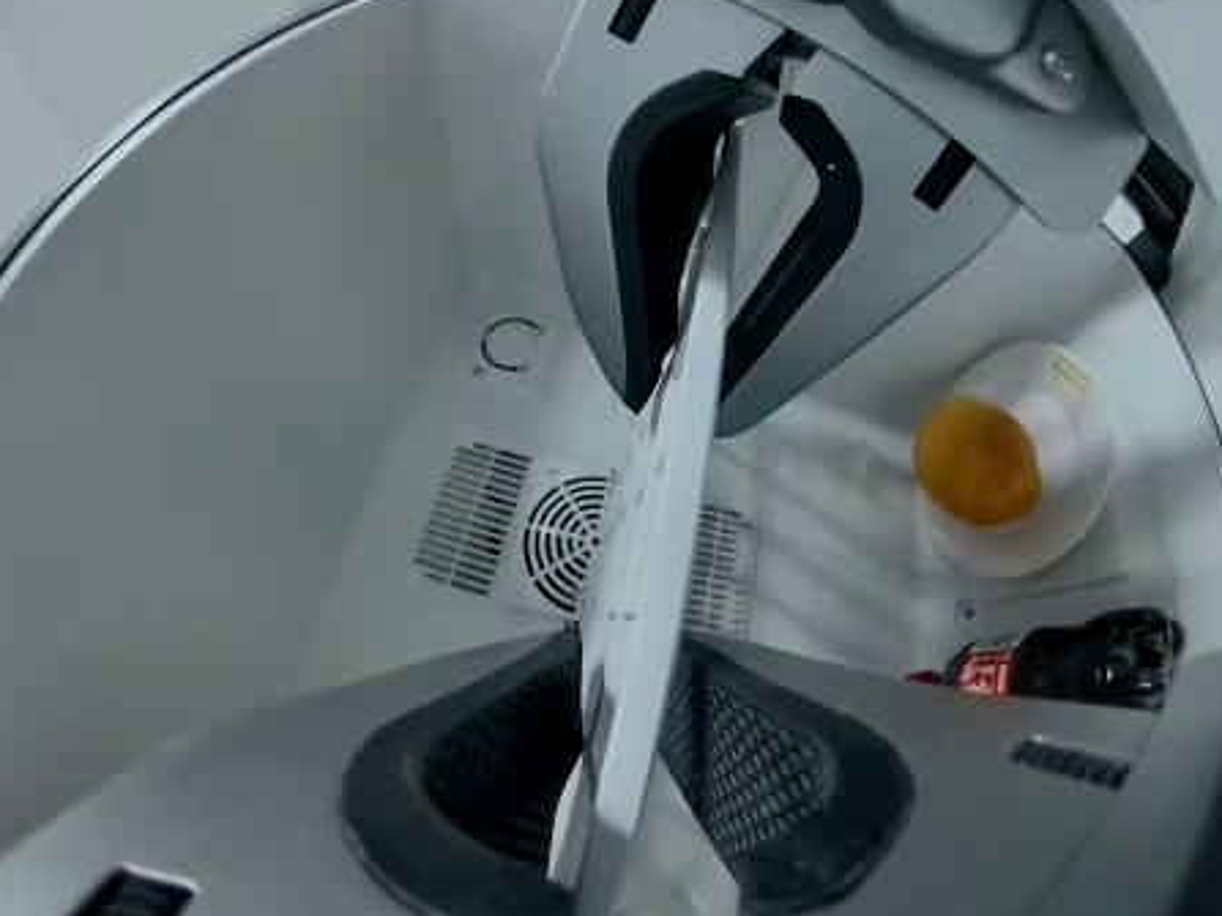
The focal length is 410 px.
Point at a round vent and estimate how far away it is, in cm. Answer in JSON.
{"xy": [561, 529], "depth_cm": 22.9}
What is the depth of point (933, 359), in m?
0.234
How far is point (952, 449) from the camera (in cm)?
19.5
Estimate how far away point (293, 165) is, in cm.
11.6
